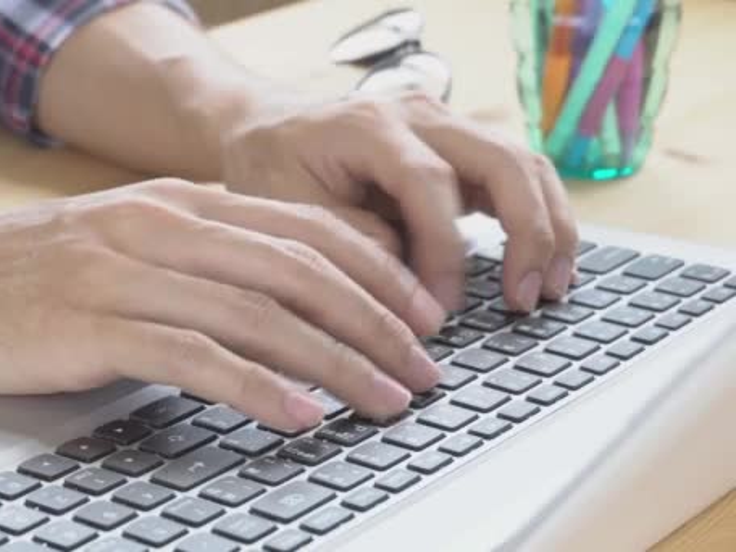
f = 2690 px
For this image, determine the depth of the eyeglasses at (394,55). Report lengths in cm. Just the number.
172
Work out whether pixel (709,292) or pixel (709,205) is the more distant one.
pixel (709,205)
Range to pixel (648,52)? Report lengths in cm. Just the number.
154
